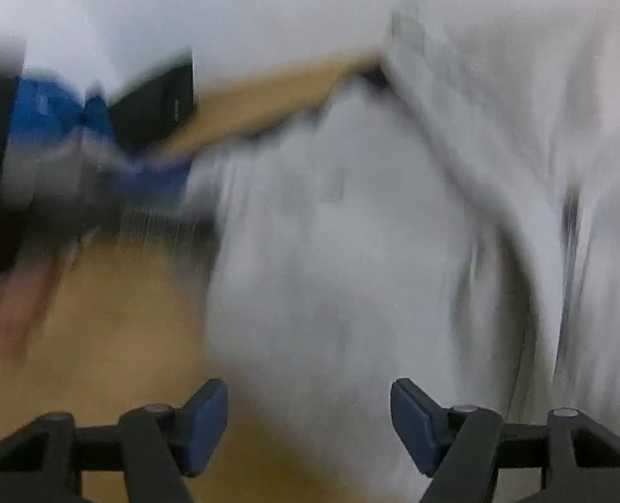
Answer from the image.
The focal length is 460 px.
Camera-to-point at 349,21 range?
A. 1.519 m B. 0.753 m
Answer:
B. 0.753 m
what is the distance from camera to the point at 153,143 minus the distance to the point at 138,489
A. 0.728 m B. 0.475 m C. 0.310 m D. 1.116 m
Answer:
A. 0.728 m
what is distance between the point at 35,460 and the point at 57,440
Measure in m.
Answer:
0.009 m
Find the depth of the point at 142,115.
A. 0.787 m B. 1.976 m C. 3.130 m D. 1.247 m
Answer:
A. 0.787 m
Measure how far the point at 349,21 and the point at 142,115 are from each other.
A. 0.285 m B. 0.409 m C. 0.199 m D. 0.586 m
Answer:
B. 0.409 m
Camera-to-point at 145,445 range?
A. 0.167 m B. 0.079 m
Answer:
B. 0.079 m
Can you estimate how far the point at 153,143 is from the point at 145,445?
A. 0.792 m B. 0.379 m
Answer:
A. 0.792 m
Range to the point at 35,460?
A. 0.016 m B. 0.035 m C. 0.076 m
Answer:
C. 0.076 m
